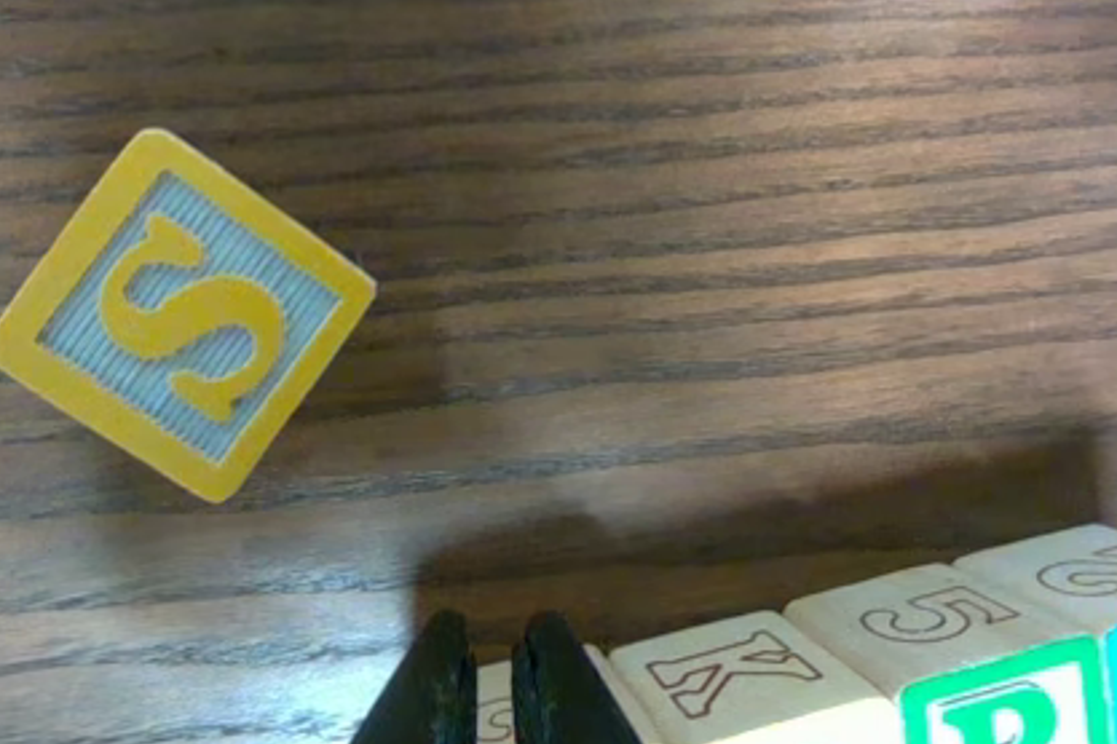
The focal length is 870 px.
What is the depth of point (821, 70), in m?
0.133
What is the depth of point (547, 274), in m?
0.128
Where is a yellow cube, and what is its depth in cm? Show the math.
Position in the image: (188, 309)
Edge pixels: (63, 234), (298, 402)
Size in the image = sqrt((298 - 63)^2 + (402 - 234)^2) = 289 px
Real size ≈ 2.9 cm
Depth = focal length * real size / size in the image = 870 * 2.9 / 289 = 8.7 cm
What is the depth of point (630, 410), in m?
0.132
